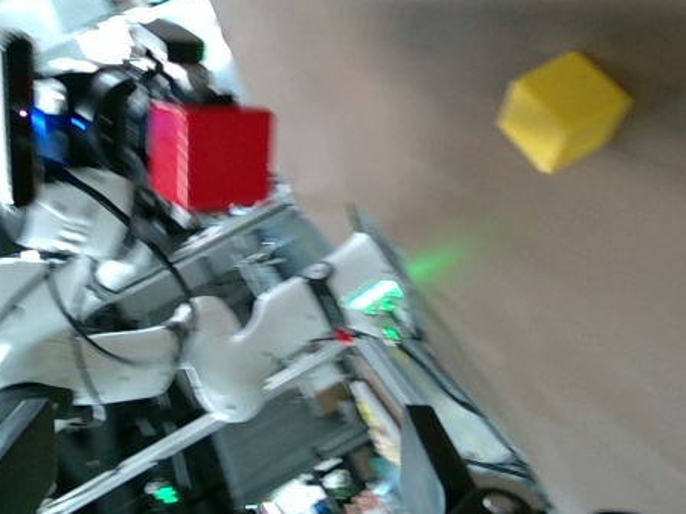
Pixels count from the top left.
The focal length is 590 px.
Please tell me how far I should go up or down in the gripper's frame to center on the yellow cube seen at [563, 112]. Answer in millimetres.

92 up

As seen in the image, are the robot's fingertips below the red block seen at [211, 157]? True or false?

True.

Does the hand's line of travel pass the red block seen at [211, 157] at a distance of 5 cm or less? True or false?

False.

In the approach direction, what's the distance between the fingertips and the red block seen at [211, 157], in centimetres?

17.8

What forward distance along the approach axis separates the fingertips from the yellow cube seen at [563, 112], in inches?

7.9

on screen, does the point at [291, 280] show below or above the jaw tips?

Above.

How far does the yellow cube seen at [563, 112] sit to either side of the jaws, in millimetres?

188 right

